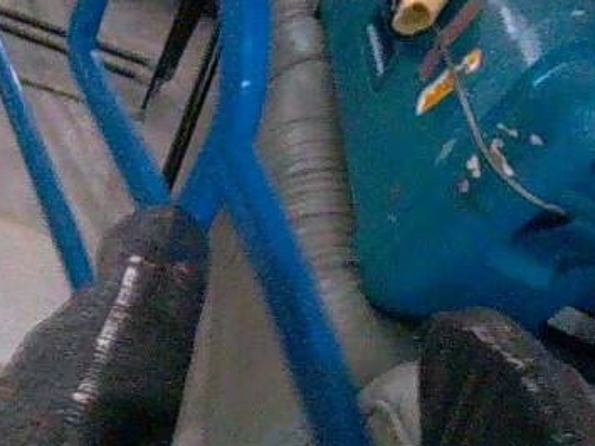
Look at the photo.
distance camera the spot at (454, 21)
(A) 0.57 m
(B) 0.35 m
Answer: A
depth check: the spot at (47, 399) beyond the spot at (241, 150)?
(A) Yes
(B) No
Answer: B
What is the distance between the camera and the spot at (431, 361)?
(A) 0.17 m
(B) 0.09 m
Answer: B
